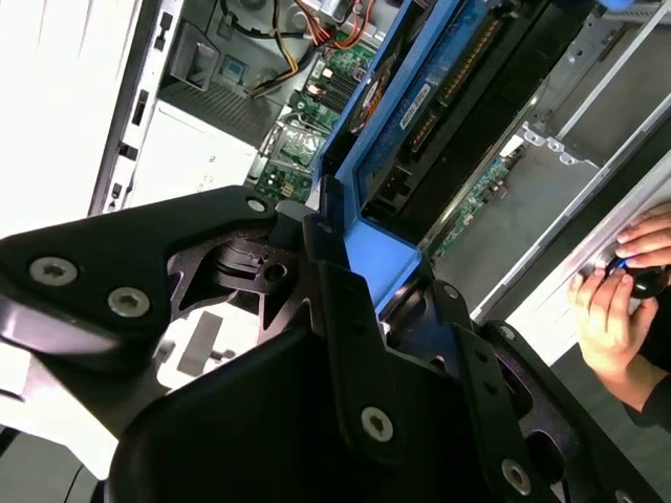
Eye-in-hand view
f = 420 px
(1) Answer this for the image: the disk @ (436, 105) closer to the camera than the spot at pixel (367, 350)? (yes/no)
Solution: No
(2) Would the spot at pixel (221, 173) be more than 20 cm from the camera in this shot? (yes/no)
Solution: Yes
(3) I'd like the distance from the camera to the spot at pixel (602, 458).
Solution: About 8.8 cm from the camera.
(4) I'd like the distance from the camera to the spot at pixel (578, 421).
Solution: 9.6 cm from the camera.
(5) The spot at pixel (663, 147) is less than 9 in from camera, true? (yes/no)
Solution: No
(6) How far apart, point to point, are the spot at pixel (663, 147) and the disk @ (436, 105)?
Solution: ~26.6 cm
